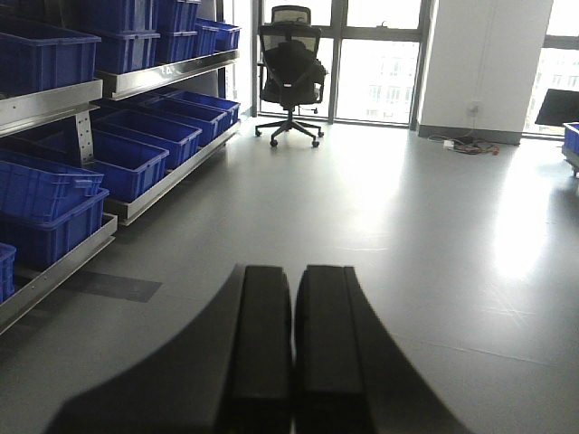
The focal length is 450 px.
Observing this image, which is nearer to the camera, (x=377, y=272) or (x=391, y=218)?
(x=377, y=272)

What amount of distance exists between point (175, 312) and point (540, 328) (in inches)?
51.40

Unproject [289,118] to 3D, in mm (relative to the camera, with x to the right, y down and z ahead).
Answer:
(82, -668, 3895)

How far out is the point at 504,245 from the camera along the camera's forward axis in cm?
220.5

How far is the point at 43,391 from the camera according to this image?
125.5 centimetres

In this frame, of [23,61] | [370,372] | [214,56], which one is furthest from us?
[214,56]

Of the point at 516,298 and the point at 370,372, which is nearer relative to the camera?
the point at 370,372

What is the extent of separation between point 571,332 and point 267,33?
9.208ft

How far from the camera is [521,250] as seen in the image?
2.170 metres

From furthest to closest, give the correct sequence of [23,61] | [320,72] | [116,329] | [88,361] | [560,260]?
[320,72] > [560,260] > [116,329] > [88,361] > [23,61]

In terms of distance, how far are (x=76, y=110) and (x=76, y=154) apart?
29.2cm

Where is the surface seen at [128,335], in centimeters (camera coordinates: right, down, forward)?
(-49.8, 46.6, 148.1)

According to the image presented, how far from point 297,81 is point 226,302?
11.739 feet

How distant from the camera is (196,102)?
11.219ft

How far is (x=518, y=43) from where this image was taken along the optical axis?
3.952 m

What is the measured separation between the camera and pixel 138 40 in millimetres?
1840

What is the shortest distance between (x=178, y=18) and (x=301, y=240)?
48.43 inches

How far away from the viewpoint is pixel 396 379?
0.246 ft

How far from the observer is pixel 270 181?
9.697 ft

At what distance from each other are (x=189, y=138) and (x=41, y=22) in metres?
0.950

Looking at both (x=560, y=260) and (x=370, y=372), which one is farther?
(x=560, y=260)

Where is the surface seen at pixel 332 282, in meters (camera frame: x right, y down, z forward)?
(0.013, 0.021, 0.106)

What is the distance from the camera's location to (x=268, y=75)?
3.659 meters
